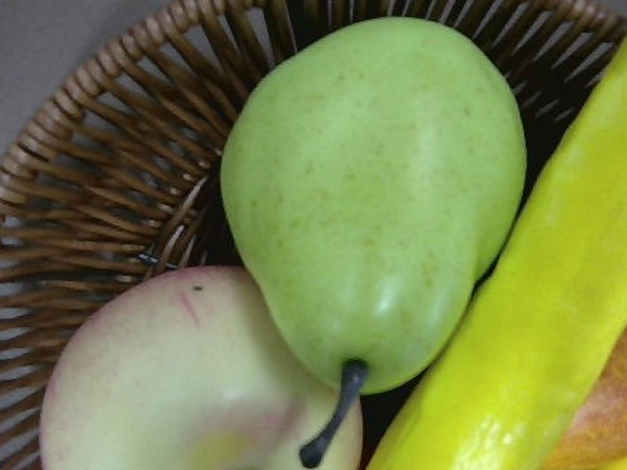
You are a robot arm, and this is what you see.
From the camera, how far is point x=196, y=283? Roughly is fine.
16 centimeters
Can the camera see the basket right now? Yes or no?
yes
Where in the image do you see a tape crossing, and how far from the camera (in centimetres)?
I can't spot any tape crossing.
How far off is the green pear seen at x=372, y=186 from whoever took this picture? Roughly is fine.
13 centimeters
